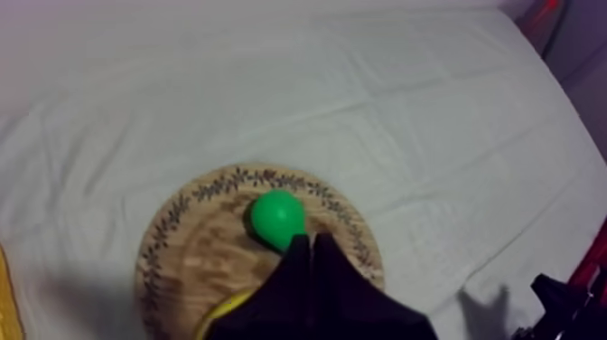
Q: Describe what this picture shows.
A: A dark gripper reaches over a round, wood-coloured plate with a patterned rim, which holds a rounded green object and a partly hidden yellow one on a pale cloth.
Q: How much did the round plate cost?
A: I can't tell its price from the photo.
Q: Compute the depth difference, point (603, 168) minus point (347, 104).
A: approximately 21.2 centimeters
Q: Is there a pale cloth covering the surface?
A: Yes, there is.
